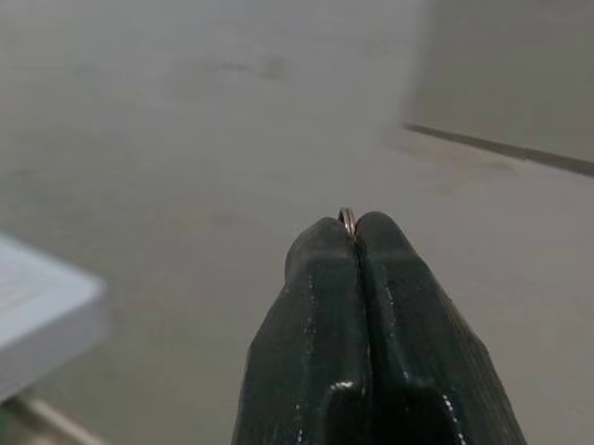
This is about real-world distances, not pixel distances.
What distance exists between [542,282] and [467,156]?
12.4 centimetres

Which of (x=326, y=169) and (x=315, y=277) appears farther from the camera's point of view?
(x=326, y=169)

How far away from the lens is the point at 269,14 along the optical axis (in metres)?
0.431

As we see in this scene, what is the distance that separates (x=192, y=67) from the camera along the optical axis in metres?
0.502

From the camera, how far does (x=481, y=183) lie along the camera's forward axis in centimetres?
37.5

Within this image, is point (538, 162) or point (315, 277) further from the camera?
point (538, 162)

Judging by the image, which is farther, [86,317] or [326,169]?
[326,169]

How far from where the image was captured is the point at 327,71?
419mm

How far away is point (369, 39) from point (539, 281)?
0.827 ft

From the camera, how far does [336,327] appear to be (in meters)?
0.061

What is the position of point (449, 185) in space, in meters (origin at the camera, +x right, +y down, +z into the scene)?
(0.132, -0.033, 0.391)

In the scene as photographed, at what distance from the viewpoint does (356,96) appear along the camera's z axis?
0.411 meters

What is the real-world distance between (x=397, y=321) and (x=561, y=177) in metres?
0.341

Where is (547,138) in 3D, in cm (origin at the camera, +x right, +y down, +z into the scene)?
(19.0, -6.4, 33.7)

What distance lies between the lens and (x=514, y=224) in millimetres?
373

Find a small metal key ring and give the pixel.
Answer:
(347, 216)

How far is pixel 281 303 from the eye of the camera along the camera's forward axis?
0.227 ft
